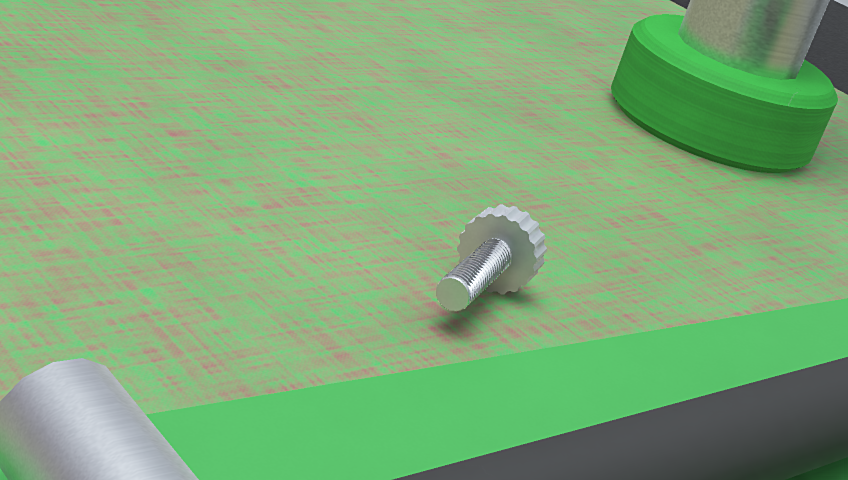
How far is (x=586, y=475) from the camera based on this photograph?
0.887 feet

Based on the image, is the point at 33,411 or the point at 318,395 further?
the point at 318,395

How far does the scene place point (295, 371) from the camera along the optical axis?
31.9cm

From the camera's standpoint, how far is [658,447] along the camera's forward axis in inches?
11.28

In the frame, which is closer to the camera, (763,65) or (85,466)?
(85,466)

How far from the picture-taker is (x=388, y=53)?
0.545 m

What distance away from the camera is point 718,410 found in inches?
12.06

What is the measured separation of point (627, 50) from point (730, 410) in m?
0.280

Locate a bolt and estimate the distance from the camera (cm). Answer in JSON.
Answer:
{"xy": [493, 257], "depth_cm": 36.8}

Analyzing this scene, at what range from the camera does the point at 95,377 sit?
0.249 meters

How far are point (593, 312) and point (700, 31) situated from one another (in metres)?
0.197

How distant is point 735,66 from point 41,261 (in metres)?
0.312

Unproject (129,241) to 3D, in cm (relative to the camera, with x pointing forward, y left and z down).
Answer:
(35.2, 7.7, 0.0)

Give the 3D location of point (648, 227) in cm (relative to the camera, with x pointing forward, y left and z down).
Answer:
(46.0, -7.7, -0.4)

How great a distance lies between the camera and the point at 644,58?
0.545 metres

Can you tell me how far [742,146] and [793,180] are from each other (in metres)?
0.031

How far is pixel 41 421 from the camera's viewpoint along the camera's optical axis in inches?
9.43

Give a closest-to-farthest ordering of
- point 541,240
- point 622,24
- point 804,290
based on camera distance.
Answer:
point 541,240
point 804,290
point 622,24
